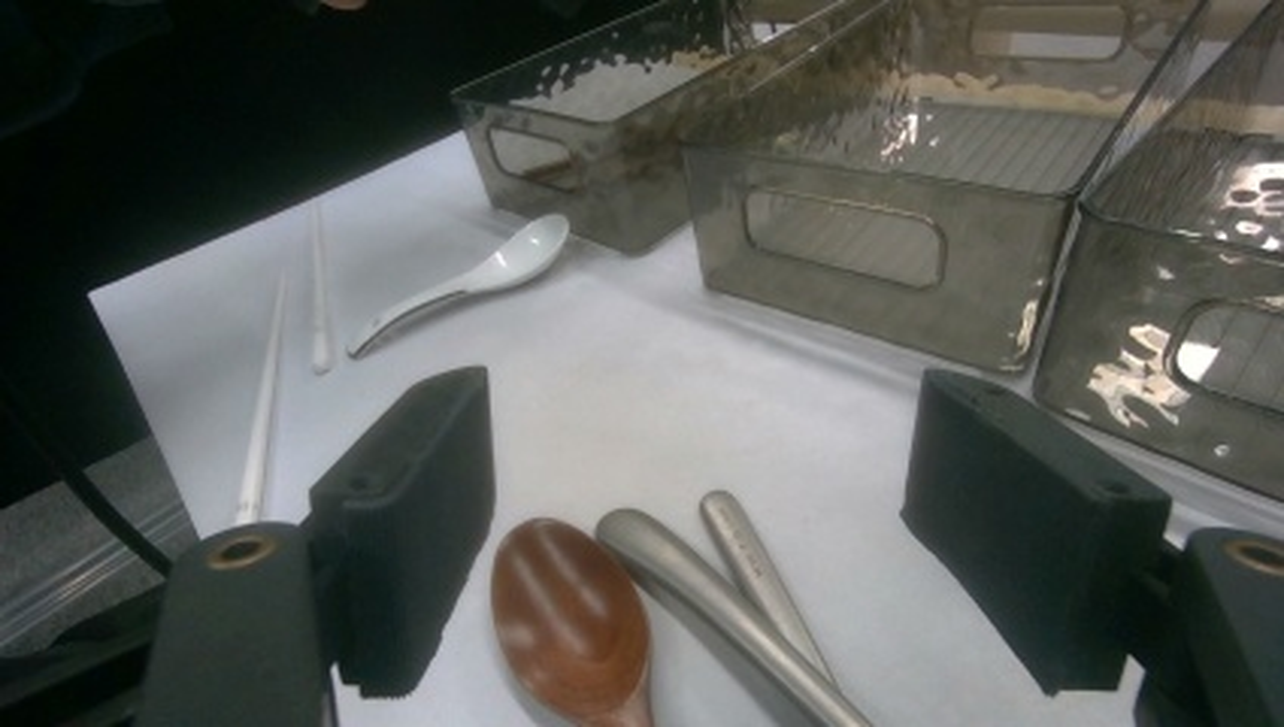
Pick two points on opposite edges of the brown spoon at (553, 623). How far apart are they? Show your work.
Physical size ≈ 4.3 cm
Edges: (495, 626), (647, 620)
Apparent size = √((647 - 495)² + (626 - 620)²) = 152 px
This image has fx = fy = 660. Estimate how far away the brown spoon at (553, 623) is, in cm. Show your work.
Distance from the camera = focal length × physical size / apparent size = 660 × 4.3 / 152 = 18.7 cm
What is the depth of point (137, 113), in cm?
96.5
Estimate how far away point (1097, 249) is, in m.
0.186
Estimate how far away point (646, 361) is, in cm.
29.5
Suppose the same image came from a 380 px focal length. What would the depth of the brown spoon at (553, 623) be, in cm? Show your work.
Distance from the camera = focal length × physical size / apparent size = 380 × 4.3 / 152 = 10.8 cm
